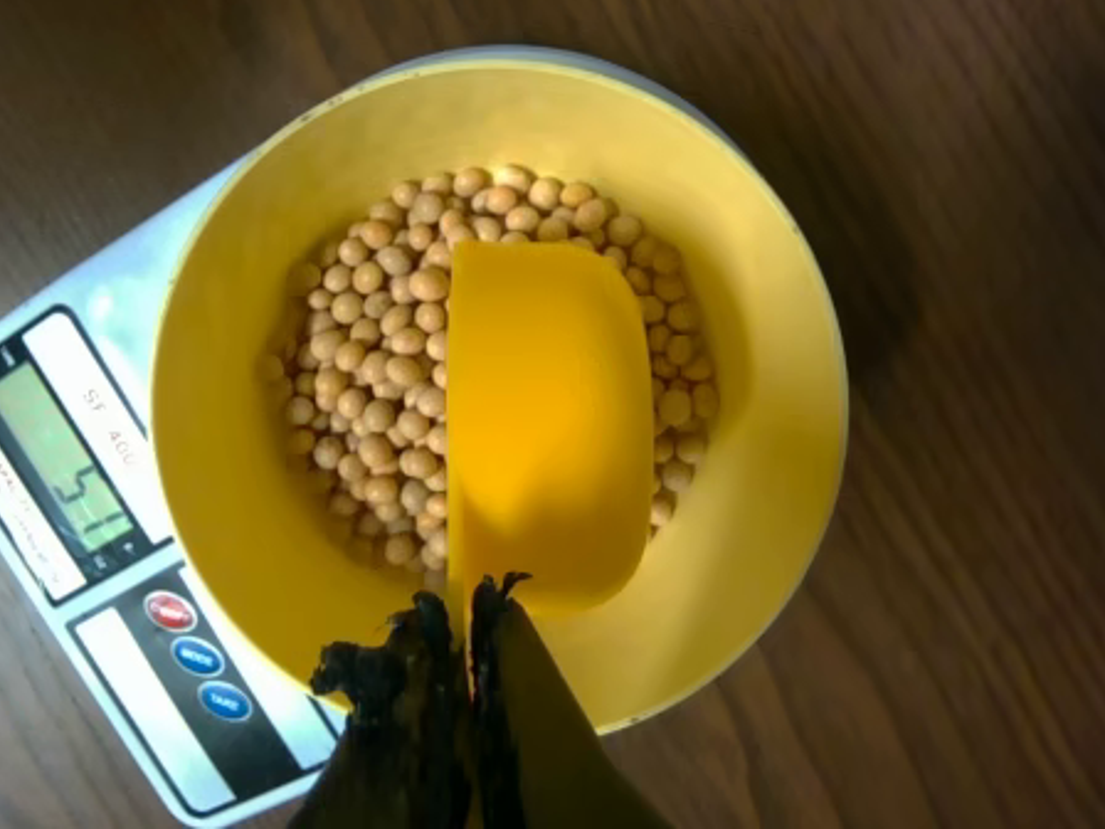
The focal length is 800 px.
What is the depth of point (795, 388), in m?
0.138
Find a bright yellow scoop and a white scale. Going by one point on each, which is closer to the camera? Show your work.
Bright yellow scoop: pixel (551, 388), depth ≈ 11.1 cm
White scale: pixel (30, 408), depth ≈ 21.1 cm
Comparison: 11.1 < 21.1
Closer to the camera: bright yellow scoop
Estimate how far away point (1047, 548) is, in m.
0.213
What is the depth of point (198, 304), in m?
0.143
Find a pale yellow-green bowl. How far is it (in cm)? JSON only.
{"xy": [497, 109], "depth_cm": 13.9}
